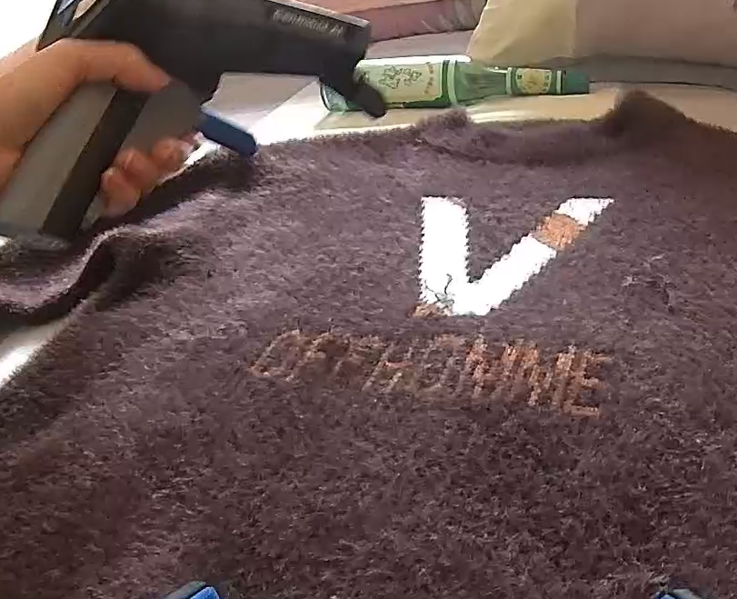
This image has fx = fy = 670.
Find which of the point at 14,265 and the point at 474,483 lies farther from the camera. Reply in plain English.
I'd go with the point at 14,265.
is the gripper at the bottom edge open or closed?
It's open, with the two blue tips far apart.
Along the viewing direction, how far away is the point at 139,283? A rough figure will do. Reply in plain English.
Somewhere near 37 cm.
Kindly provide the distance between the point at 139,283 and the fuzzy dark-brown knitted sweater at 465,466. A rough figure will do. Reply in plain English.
Straight line: 24 cm.
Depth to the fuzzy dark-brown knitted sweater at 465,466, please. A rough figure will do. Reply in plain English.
It's roughly 21 cm from the lens.
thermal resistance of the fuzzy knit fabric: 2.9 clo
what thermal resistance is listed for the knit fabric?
The knit fabric is listed at 2.9 clo.
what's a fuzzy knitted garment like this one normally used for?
It's worn on the upper body to keep warm.
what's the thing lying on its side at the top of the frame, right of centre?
a green bottle
